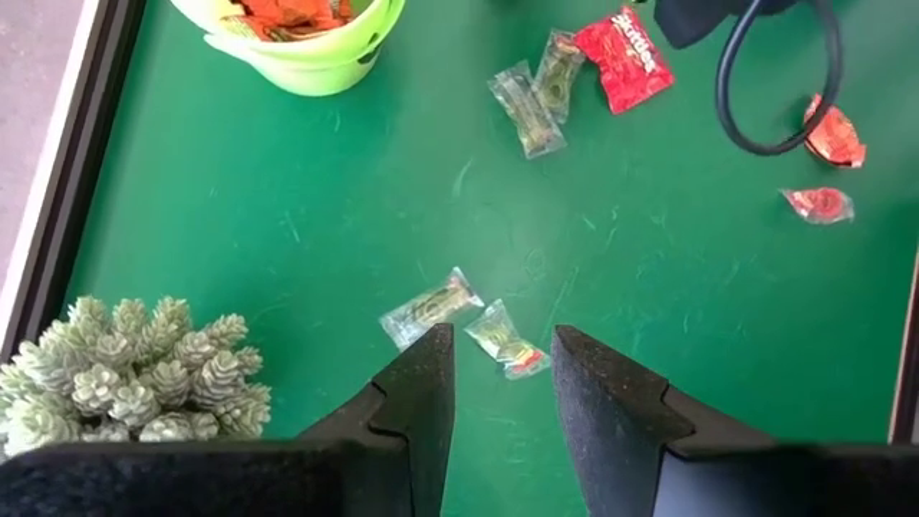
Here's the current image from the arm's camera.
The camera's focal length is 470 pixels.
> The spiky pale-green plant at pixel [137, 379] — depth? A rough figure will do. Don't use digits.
two hundred forty-five millimetres
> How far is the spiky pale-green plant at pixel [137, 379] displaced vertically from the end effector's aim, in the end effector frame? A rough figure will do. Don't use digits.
down eighty-seven millimetres
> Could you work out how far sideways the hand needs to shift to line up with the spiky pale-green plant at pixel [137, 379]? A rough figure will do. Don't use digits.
left one hundred eighty-four millimetres
